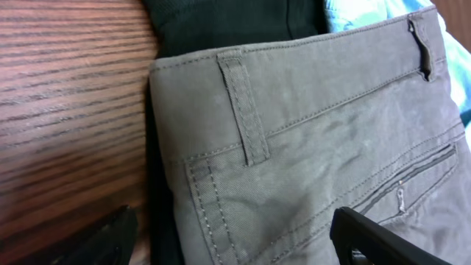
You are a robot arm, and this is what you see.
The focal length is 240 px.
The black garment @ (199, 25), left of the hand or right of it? Left.
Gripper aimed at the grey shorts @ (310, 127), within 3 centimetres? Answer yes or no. No.
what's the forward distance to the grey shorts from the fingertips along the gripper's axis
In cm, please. Roughly 3.4 centimetres.
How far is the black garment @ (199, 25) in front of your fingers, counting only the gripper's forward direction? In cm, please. Roughly 3.8 centimetres.
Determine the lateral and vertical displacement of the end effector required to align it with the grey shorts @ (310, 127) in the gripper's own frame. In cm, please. 3.7 centimetres right, then 2.5 centimetres up.
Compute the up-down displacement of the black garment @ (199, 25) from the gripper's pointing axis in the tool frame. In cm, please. 7.0 centimetres up.
